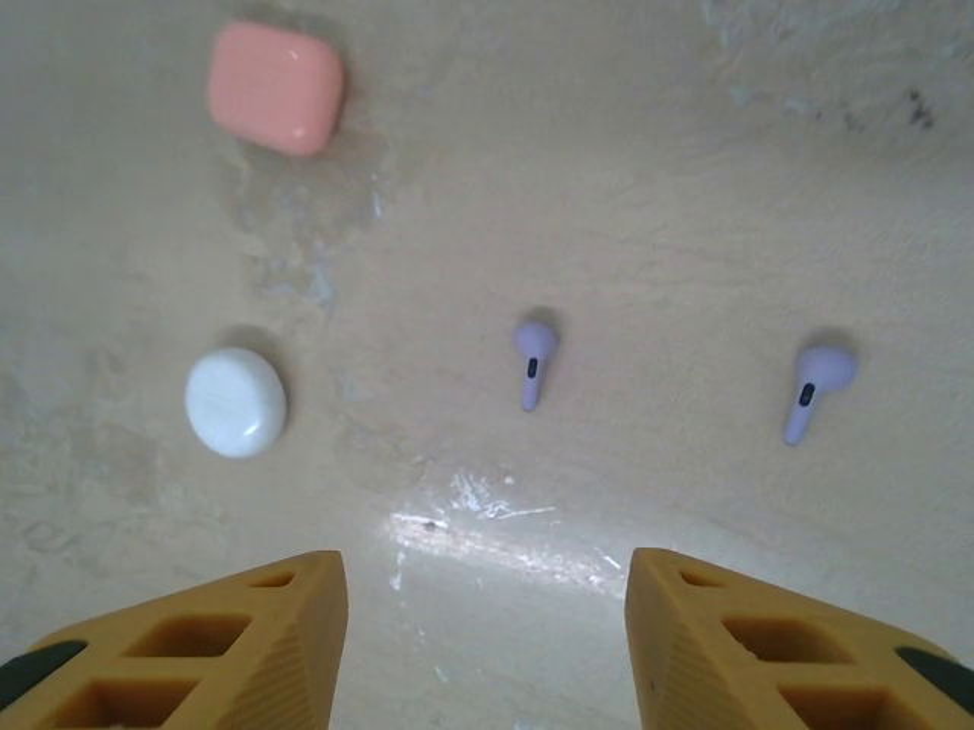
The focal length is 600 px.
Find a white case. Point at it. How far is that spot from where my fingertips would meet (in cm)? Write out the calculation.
Where the fingertips would meet: pixel (495, 589), depth ≈ 9.4 cm
White case: pixel (236, 402), depth ≈ 26.0 cm
Forward = object depth - fingertip depth = 26.0 - 9.4 = 16.6 cm
Right of the fingertips ≈ -11.2 cm
Down from the fingertips ≈ -1.9 cm
Total distance = √(forward² + right² + down²) = √(16.6² + (-11.2)² + (-1.9)²) = 20.1 cm
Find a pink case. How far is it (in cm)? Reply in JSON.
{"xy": [277, 85], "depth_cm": 22.9}
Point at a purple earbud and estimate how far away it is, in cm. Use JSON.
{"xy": [531, 364], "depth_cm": 21.1}
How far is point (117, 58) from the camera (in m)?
0.284
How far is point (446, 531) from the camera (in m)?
0.250
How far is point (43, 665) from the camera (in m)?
0.060
